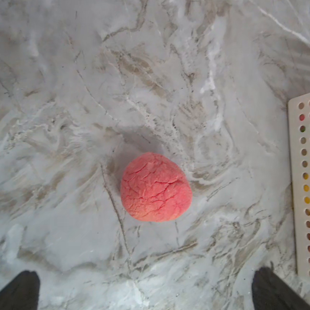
<question>Would a ruler show the lone peach @ column 155, row 186 as wider than 3 inches? Return JSON.</question>
<answer>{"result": false}</answer>
